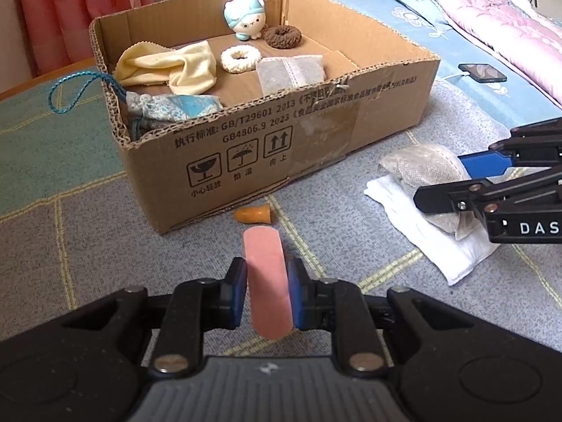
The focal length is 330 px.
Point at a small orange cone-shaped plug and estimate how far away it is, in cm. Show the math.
Pixel: (253, 215)
Edges: (232, 213), (272, 213)
Size in the image = 272 − 232 = 40 px
True size ≈ 2.6 cm
Distance from the camera = focal length × true size / size in the image = 330 × 2.6 / 40 = 21.4 cm
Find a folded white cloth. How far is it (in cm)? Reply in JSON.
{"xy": [428, 240], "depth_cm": 19.6}
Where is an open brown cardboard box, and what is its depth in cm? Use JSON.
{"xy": [272, 137], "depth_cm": 19.5}
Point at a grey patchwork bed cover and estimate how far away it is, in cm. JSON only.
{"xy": [95, 235], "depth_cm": 20.0}
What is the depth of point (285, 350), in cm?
16.1
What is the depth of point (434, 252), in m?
0.190
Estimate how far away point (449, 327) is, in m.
0.073
